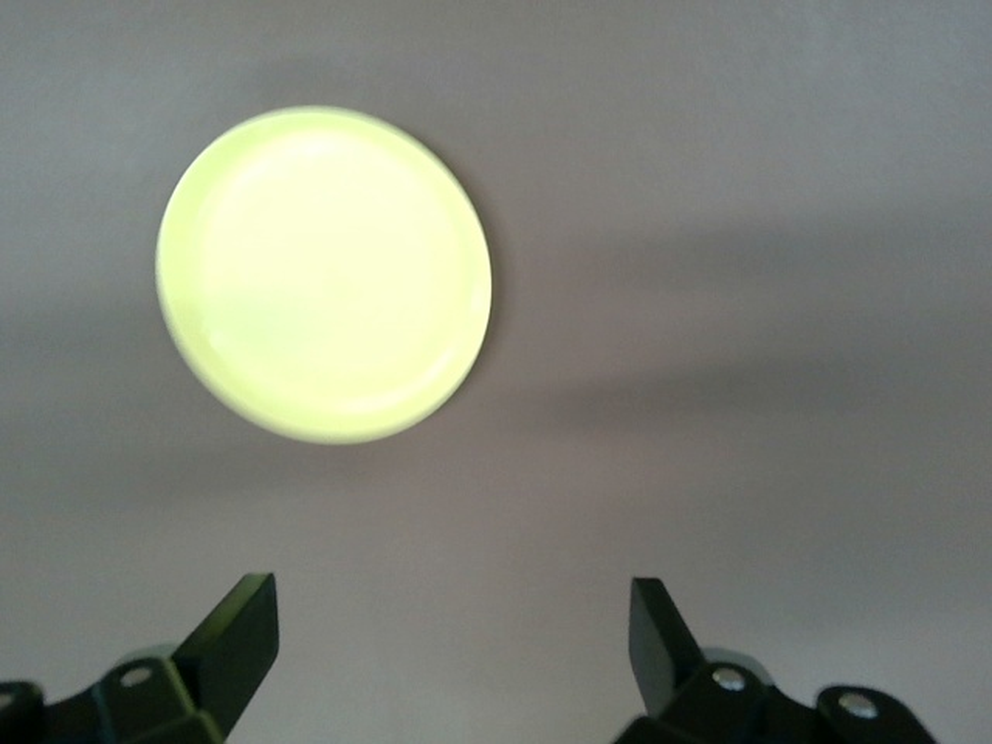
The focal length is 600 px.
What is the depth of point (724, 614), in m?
0.43
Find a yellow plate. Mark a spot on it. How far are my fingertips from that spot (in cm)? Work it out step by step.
Where the fingertips would meet: pixel (460, 592), depth ≈ 16.4 cm
Yellow plate: pixel (326, 282), depth ≈ 34.7 cm
Ahead = object depth − fingertip depth = 34.7 − 16.4 = 18.3 cm
Right of the fingertips ≈ -9.0 cm
Down from the fingertips ≈ -11.3 cm
Distance = √(ahead² + right² + down²) = √(18.3² + (-9.0)² + (-11.3)²) = 23.3 cm
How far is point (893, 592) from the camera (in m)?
0.42
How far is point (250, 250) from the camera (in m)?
0.34
